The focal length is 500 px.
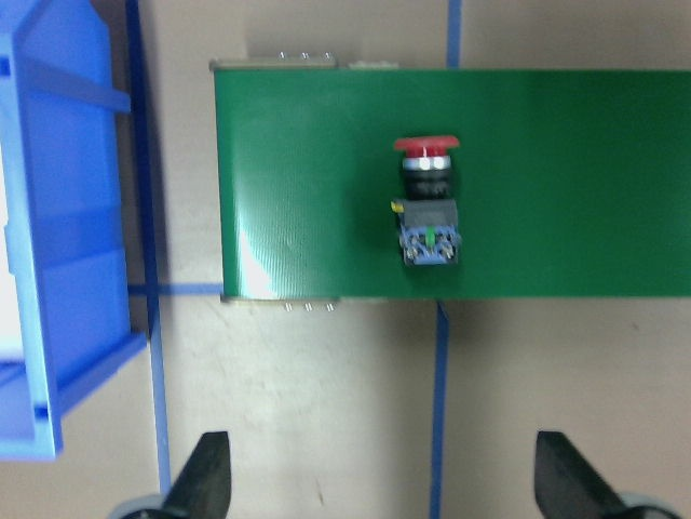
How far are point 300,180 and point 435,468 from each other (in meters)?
0.289

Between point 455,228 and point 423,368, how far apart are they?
16.6 cm

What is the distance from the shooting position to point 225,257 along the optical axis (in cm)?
34.5

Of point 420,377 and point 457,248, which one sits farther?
point 420,377

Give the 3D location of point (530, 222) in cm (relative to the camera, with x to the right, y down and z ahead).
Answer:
(12.2, -2.5, 33.8)

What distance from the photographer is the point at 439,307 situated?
1.387 ft

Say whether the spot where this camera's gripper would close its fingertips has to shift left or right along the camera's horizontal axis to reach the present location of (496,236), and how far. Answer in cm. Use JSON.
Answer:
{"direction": "right", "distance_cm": 8.7}

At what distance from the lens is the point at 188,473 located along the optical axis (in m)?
0.120

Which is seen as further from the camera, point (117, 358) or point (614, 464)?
point (614, 464)

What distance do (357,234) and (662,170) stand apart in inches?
8.13

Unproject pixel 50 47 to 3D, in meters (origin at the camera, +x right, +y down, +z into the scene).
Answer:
(-0.185, -0.130, 0.306)

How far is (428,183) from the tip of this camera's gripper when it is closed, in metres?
0.193

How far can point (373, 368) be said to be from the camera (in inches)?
17.06

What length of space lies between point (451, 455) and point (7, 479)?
16.10 inches

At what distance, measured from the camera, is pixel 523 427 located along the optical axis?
1.443ft

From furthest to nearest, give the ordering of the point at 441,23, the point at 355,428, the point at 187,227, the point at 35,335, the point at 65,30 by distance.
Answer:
the point at 355,428, the point at 187,227, the point at 441,23, the point at 65,30, the point at 35,335

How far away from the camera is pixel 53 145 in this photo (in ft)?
1.021

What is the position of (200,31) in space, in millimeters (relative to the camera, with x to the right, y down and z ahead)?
(-116, -176, 387)

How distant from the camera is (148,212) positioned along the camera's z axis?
412 mm

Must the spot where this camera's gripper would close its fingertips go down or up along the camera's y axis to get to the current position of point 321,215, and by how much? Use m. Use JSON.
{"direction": "up", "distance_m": 0.087}

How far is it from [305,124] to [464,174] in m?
0.111

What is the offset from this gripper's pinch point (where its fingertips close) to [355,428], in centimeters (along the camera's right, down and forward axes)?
(-0.7, 9.2, 28.3)

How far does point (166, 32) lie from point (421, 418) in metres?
0.381

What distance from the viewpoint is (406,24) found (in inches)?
15.12

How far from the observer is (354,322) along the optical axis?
0.427 m

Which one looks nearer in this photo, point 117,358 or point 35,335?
point 35,335

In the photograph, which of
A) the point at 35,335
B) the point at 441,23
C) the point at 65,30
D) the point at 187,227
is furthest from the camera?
the point at 187,227
